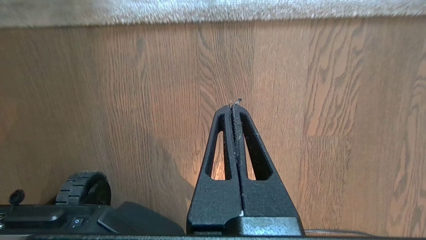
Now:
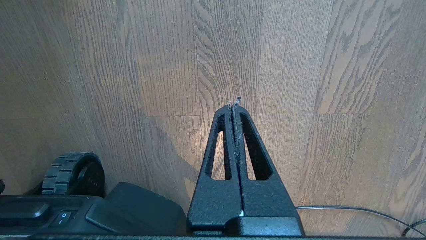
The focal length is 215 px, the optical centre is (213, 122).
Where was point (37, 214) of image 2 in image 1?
[54, 217]
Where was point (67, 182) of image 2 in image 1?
[79, 196]
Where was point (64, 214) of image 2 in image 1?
[76, 221]
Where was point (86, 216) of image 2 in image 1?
[98, 220]
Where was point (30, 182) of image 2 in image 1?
[38, 203]
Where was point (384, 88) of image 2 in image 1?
[362, 113]
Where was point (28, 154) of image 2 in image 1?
[42, 175]
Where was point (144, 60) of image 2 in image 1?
[156, 89]
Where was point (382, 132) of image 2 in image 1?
[367, 153]
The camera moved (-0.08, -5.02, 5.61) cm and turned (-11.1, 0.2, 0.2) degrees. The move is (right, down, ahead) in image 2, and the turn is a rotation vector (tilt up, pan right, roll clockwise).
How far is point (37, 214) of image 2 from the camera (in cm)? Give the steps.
In image 1: (54, 217)
Lens distortion: small
With the camera's turn undone = (54, 217) rotated by (11.1, -0.2, -0.2) degrees = (63, 171)
Parallax in y = 171 - 214 = -43 px
Pixels from centre = 171 - 122 = 49 px
Depth = (focal length · move down - pixels from centre · move ahead) / parallax = (215 · (-5.02) - 49 · 5.61) / (-43) = (-1079.3 - 274.89) / (-43) = -1354.19 / (-43) = 31.5 cm
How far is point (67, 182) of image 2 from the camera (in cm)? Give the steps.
In image 1: (79, 196)
Lens distortion: small
With the camera's turn undone = (79, 196) rotated by (11.1, -0.2, -0.2) degrees = (84, 152)
Parallax in y = 152 - 182 = -30 px
Pixels from centre = 152 - 122 = 30 px
Depth = (focal length · move down - pixels from centre · move ahead) / parallax = (215 · (-5.02) - 30 · 5.61) / (-30) = (-1079.3 - 168.3) / (-30) = -1247.6 / (-30) = 41.6 cm
